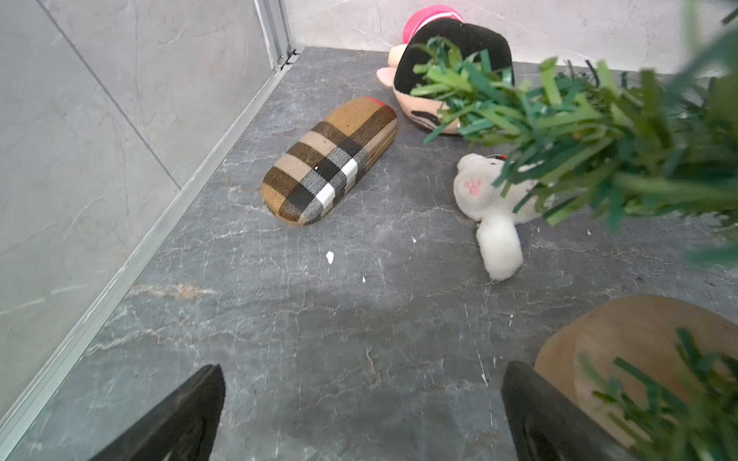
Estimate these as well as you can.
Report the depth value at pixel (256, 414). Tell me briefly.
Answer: Pixel (256, 414) is at a depth of 179 millimeters.
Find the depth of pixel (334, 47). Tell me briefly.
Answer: From the viewpoint of this photo, pixel (334, 47) is 475 millimeters away.
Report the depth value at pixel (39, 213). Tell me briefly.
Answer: Pixel (39, 213) appears at a camera distance of 222 millimeters.
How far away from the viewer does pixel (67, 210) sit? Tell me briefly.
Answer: The depth of pixel (67, 210) is 240 millimeters.
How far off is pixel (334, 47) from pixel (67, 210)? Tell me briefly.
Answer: Measured point to point, pixel (67, 210) and pixel (334, 47) are 412 millimeters apart.
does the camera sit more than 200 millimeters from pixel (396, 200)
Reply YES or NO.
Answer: YES.
